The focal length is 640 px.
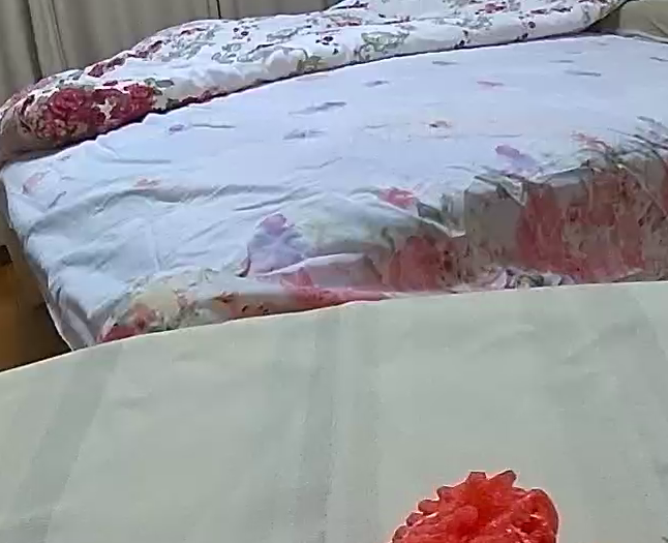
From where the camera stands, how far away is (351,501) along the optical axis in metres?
0.224

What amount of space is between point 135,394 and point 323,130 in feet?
1.667

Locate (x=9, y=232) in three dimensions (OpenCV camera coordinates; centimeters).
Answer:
(-50.6, -9.2, 90.6)

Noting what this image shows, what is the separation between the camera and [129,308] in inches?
14.68

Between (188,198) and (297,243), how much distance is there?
0.556 ft

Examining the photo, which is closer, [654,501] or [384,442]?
[654,501]

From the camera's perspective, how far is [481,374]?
277 mm

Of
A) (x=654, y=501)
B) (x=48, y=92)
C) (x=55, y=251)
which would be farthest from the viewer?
(x=48, y=92)

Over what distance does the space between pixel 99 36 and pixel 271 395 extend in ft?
8.494

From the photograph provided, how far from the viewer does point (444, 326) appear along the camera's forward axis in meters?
0.316

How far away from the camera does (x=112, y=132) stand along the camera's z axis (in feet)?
3.480

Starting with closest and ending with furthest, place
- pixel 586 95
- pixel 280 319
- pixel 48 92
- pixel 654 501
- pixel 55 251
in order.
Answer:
pixel 654 501 → pixel 280 319 → pixel 55 251 → pixel 586 95 → pixel 48 92

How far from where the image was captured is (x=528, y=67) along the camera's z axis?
1085 millimetres

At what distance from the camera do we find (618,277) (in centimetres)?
68.0

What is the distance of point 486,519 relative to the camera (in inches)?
5.55

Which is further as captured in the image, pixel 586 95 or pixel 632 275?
pixel 586 95

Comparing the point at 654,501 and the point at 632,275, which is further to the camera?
the point at 632,275

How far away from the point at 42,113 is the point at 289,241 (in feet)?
2.591

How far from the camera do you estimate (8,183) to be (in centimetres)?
105.2

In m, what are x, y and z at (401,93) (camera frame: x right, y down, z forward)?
(0.092, -0.274, 0.941)

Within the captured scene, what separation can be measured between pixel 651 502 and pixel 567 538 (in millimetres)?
37

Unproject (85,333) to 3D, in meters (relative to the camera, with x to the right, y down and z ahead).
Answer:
(-0.209, 0.041, 0.505)

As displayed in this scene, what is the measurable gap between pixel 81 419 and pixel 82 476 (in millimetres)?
44
